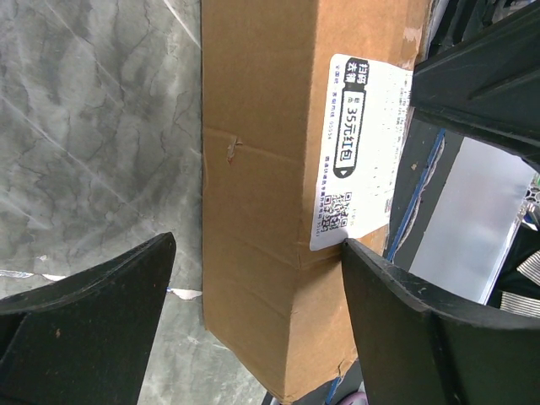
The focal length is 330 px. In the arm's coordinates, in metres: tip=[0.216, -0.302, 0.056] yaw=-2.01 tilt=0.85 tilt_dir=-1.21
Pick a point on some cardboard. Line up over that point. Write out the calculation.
Cardboard: at (276, 310)
Going straight down, the gripper lands at: (255, 243)
Offset right in the picture ≈ -0.004 m
Offset up in the picture ≈ -0.023 m
Picture right, in the arm's axes = (cos(yaw), sin(yaw)) = (cos(-2.01), sin(-2.01)) = (-0.425, -0.905)
Picture up, in the arm's axes = (-sin(yaw), cos(yaw)) = (0.905, -0.425)
Move = offset right · picture right + offset up · picture up = -0.004 · (-0.425, -0.905) + (-0.023) · (0.905, -0.425) = (-0.019, 0.013) m
Goal = tip + move = (0.216, -0.302) + (-0.019, 0.013) = (0.197, -0.289) m
Distance to move = √((-0.019)² + 0.013²) = 0.023 m
Lined up already (within 0.02 m)? 0.023 ≥ 0.02, so no
